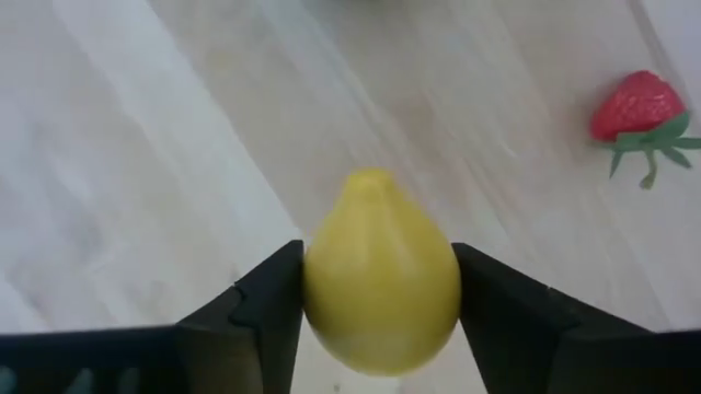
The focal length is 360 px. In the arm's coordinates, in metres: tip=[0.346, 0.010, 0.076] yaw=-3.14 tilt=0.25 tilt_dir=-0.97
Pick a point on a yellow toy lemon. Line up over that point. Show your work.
Yellow toy lemon: pixel (381, 273)
Spot straight below the gripper: (386, 261)
Error right in the image: about 0.000 m
Error up in the image: about 0.006 m (measured in the arm's xy plane; from this camera angle, the point appears below the landing spot)
Image right, in the arm's axes = (cos(yaw), sin(yaw)) = (cos(-3.14), sin(-3.14)) = (-1.000, -0.002)
Image up, in the arm's axes = (-sin(yaw), cos(yaw)) = (0.002, -1.000)
Move = error right * image right + error up * image up = 0.000 * (-1.000, -0.002) + 0.006 * (0.002, -1.000) = (0.000, -0.006) m
Target = tip + move = (0.346, 0.010) + (0.000, -0.006) = (0.346, 0.004) m
Length of the move = sqrt(0.000^2 + (-0.006)^2) = 0.006 m
Lined up before moving (within 0.02 m)? 0.006 < 0.02, so yes
